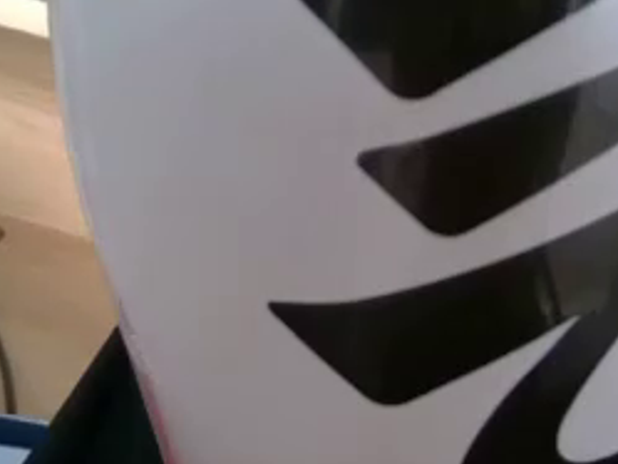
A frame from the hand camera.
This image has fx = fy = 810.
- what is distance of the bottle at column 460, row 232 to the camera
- That's 0.057 m.
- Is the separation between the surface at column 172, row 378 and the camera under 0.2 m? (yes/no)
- yes
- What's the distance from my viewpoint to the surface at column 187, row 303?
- About 0.067 m.
